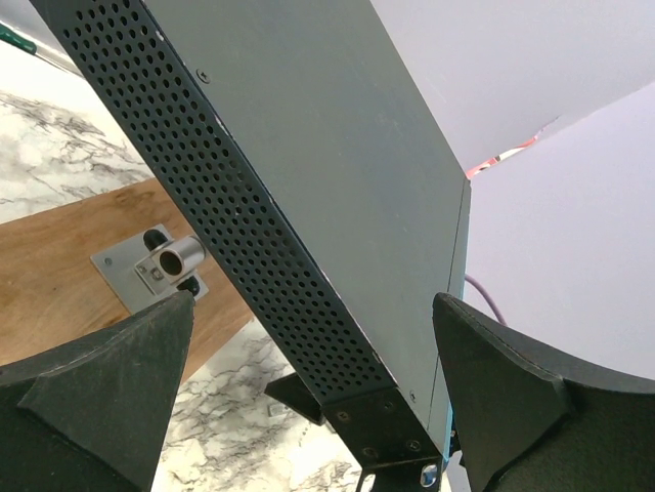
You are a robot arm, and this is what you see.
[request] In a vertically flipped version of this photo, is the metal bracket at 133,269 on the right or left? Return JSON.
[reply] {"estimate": "left"}
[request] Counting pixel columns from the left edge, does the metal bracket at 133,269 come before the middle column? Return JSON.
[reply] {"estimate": "yes"}
